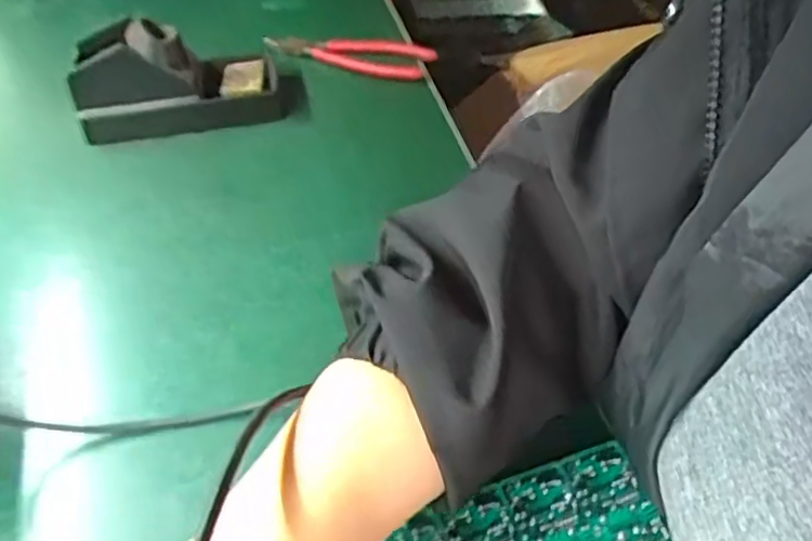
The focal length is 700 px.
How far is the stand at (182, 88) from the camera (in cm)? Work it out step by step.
Opposite edges: (73, 104), (299, 76)
Real size ≈ 17.2 cm
Size in the image = √((299 − 73)² + (104 − 76)²) = 228 px
Distance from the camera = focal length × real size ÷ size in the image = 700 × 17.2 ÷ 228 = 52.8 cm
